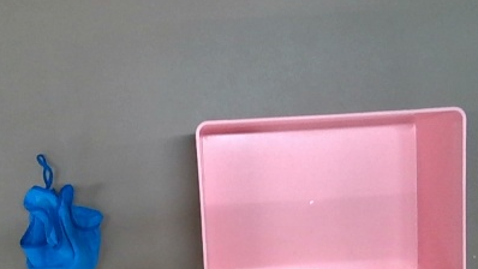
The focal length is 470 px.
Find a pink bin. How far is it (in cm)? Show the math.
Pixel: (333, 211)
Opposite edges: (202, 221), (463, 206)
Size in the image = sqrt((463 - 202)**2 + (221 - 206)**2) = 261 px
Physical size ~ 33.2 cm
Depth = focal length * physical size / size in the image = 470 * 33.2 / 261 = 59.8 cm
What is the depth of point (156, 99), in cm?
63.1
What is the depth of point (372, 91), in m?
0.63
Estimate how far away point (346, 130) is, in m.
0.64
